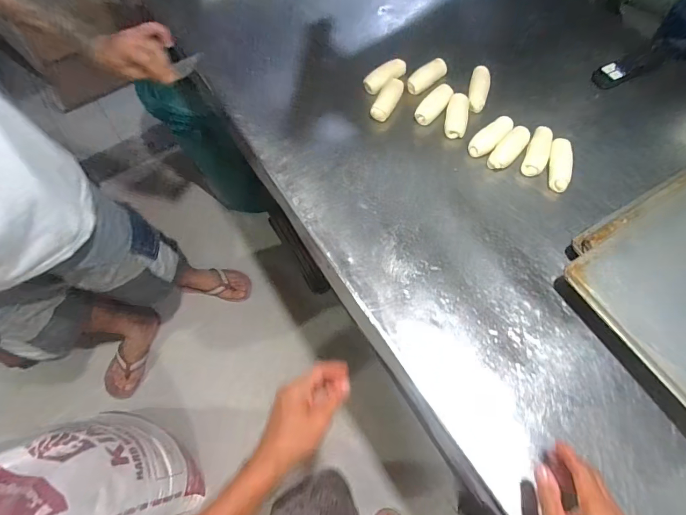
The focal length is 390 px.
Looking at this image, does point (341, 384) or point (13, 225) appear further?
point (13, 225)

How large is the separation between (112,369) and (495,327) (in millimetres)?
1238

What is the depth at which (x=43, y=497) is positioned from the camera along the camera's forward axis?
0.735 metres

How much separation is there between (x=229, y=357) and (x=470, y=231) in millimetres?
1036

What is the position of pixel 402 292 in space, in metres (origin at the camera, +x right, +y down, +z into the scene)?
(0.093, 0.053, 0.588)

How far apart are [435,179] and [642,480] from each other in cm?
51.0

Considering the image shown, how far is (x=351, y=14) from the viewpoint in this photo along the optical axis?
34.57 inches

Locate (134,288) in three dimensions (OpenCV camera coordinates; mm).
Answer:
(-631, 96, 1272)

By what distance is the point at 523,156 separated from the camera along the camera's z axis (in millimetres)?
654

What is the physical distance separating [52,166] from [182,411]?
35.09 inches

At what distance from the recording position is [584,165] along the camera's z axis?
2.159ft

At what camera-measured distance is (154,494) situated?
94.1 centimetres

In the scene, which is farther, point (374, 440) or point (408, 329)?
point (374, 440)

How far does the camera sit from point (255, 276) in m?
1.452

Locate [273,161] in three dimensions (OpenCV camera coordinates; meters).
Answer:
(-0.120, -0.171, 0.711)

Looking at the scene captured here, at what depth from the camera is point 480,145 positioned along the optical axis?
65.7 centimetres

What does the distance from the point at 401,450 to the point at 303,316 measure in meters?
0.522

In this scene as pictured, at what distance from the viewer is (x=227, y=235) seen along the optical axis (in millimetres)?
1507

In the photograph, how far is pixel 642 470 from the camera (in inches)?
17.68

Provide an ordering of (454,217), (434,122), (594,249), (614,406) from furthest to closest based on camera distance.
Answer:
(434,122) → (454,217) → (594,249) → (614,406)

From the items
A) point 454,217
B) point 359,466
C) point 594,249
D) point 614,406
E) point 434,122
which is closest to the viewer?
point 614,406

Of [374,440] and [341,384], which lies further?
[374,440]

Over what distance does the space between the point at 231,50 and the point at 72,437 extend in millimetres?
866
